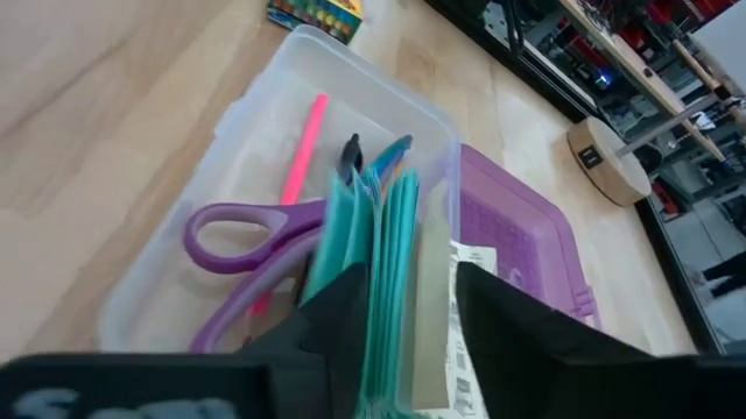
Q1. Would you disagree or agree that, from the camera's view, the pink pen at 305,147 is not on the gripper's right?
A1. agree

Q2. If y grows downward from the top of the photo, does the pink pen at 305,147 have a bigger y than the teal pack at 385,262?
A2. no

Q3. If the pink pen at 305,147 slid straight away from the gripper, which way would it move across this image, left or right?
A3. left

